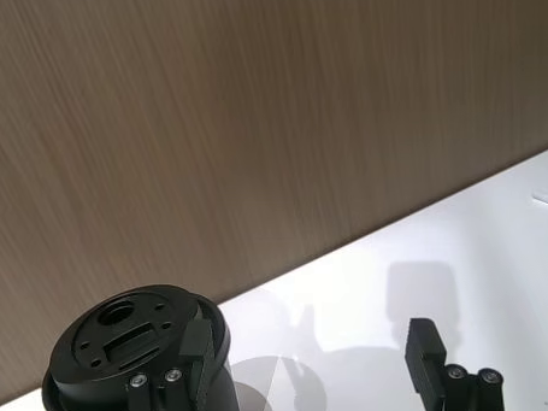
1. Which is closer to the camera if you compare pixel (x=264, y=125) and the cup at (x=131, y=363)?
The cup at (x=131, y=363).
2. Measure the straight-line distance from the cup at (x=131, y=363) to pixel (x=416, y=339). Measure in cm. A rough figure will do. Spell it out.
Twelve centimetres.
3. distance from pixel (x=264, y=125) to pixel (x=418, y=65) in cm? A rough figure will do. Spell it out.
Fifteen centimetres.
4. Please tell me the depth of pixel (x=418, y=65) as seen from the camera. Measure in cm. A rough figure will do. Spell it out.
Forty-two centimetres.
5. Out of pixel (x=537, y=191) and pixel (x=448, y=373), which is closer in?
Pixel (x=448, y=373).
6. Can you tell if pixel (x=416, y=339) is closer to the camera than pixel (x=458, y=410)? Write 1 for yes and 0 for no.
0
